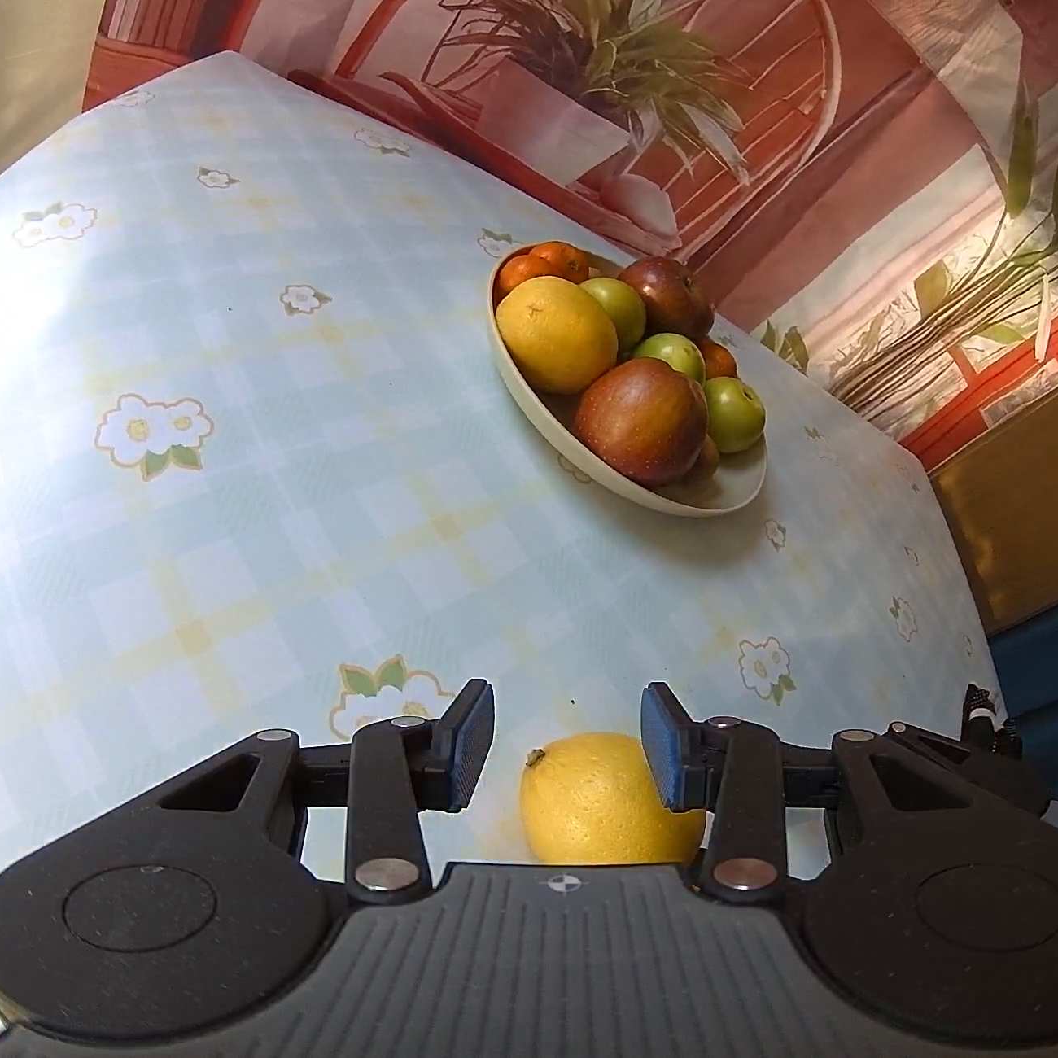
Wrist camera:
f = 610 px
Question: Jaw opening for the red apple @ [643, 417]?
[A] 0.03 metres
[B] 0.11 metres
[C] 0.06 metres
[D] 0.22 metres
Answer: [C]

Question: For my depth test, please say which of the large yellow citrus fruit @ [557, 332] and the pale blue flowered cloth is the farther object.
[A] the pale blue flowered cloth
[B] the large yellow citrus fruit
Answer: [B]

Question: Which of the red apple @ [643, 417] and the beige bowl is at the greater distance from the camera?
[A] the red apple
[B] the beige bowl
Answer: [B]

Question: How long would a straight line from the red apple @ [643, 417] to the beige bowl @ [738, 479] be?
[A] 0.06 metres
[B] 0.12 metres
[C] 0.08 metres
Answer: [B]

